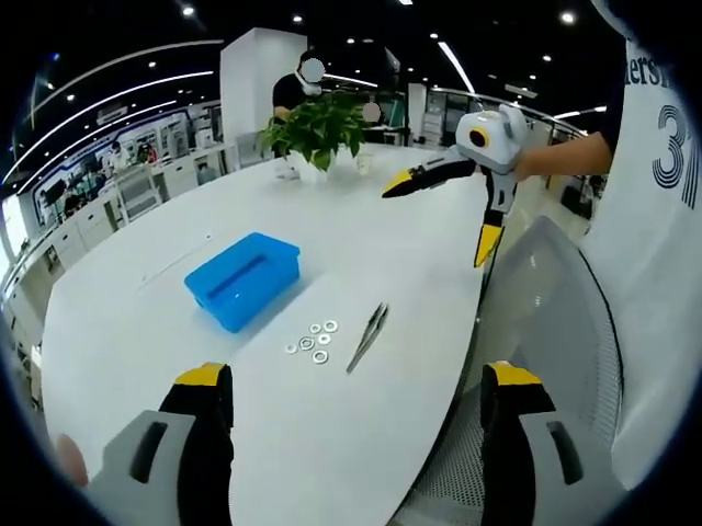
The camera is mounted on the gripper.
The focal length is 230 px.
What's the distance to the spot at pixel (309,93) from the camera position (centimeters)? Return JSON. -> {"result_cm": 123.6}
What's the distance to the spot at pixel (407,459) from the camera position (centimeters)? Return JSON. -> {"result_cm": 16.2}
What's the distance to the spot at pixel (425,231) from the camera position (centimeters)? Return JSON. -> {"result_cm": 51.7}
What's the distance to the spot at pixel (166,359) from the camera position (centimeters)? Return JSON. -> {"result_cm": 22.7}
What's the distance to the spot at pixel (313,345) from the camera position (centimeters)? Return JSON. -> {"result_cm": 27.7}
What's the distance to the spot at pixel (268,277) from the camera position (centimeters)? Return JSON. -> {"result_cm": 31.6}
